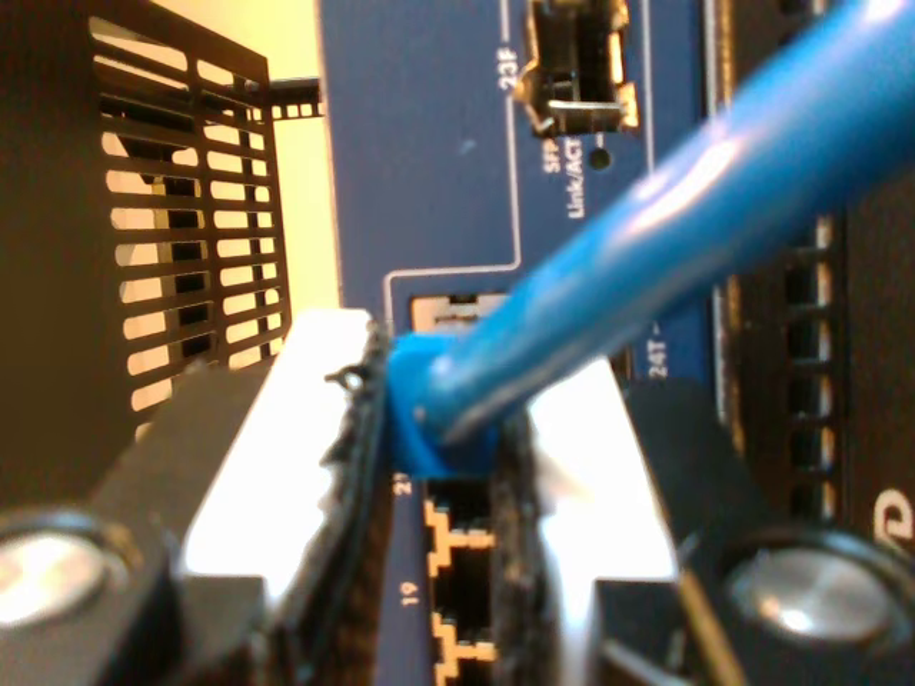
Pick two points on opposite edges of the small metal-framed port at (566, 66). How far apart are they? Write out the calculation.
Actual size ≈ 1.1 cm
Opposite edges: (524, 70), (625, 61)
Apparent size = √((625 − 524)² + (70 − 61)²) = 101 px
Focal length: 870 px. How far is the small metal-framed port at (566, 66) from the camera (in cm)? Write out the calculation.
Depth = focal length × actual size / apparent size = 870 × 1.1 / 101 = 9.5 cm
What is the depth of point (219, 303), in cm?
42.8
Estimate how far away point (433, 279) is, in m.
0.104
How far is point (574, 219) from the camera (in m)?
0.101
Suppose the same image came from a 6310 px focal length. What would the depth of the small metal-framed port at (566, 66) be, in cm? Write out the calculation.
Depth = focal length × actual size / apparent size = 6310 × 1.1 / 101 = 68.7 cm
